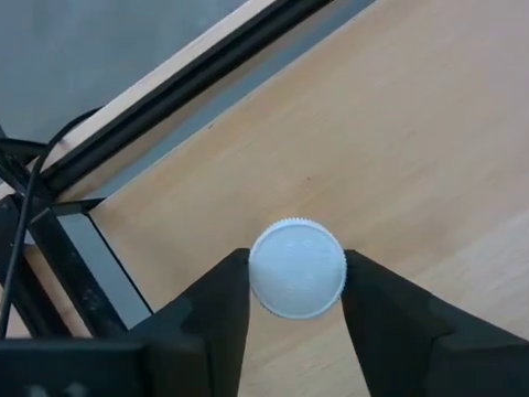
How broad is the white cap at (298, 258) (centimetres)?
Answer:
2.6 centimetres.
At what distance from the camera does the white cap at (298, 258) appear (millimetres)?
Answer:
96 millimetres.
